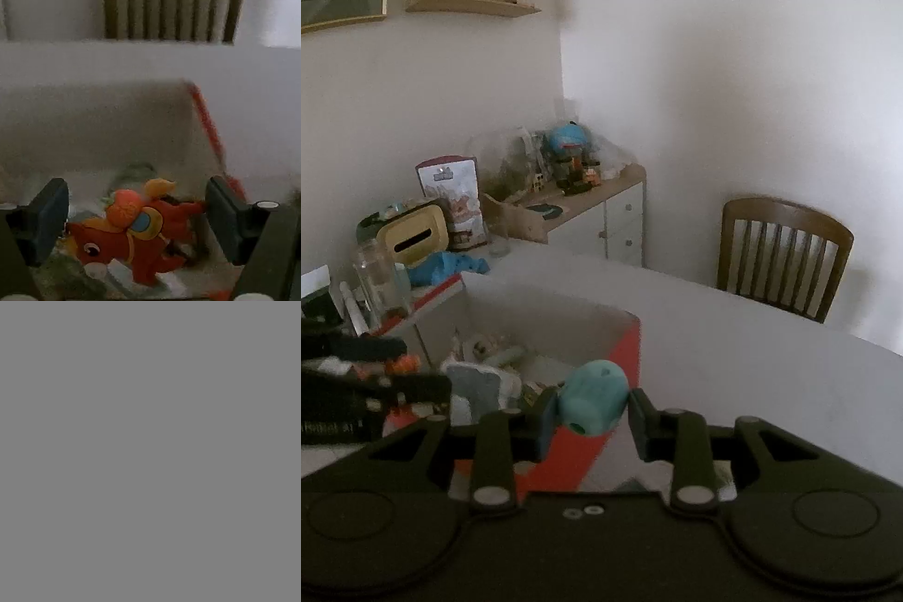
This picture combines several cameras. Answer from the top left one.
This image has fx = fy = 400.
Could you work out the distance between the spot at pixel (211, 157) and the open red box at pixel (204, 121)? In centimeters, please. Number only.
3.2
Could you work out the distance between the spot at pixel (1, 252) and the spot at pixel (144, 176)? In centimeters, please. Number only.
34.4
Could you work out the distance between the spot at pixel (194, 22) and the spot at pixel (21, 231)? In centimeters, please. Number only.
124.6
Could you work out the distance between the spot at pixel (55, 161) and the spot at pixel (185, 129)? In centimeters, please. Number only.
13.7
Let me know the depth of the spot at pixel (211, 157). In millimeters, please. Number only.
329
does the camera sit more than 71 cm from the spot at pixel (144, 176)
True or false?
False
